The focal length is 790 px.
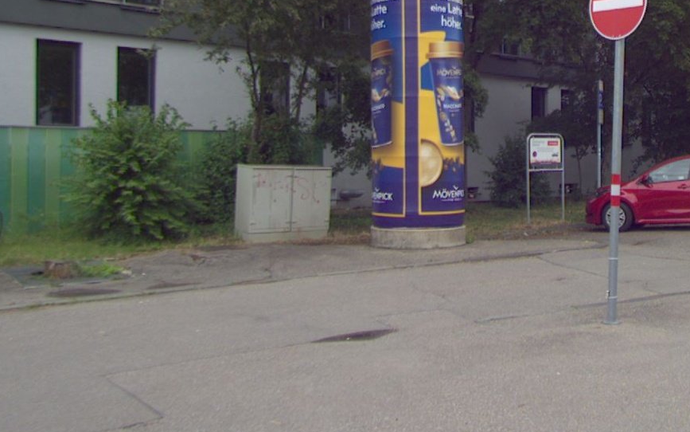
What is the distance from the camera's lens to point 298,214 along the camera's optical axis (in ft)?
43.4

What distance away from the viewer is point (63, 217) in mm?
14002

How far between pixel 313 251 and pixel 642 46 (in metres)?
10.4

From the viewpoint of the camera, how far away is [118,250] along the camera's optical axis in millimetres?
11723

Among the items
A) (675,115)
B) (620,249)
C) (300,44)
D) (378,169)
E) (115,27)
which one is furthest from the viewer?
(675,115)

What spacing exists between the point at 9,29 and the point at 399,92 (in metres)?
8.55

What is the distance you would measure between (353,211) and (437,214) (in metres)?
6.91

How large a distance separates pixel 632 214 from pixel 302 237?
642 centimetres

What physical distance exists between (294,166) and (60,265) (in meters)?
4.10

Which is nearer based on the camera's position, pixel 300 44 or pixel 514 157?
pixel 300 44

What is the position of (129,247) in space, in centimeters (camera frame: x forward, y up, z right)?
(1171, -38, -288)

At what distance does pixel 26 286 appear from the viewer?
30.9ft

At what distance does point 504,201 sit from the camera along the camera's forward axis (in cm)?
2002

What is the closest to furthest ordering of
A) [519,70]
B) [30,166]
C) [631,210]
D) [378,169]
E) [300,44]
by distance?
[378,169] → [300,44] → [30,166] → [631,210] → [519,70]

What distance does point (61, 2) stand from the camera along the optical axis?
644 inches

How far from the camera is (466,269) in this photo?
9664 millimetres

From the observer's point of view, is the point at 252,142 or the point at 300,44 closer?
the point at 300,44

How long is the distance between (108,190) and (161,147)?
941 mm

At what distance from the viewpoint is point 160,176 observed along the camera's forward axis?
12724 mm

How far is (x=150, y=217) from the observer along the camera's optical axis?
12.4 meters

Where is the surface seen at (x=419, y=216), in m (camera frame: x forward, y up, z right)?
(11.48, -0.01, 1.08)

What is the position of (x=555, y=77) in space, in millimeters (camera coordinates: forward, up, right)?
(20885, 3622, 5757)

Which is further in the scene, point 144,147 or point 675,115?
point 675,115
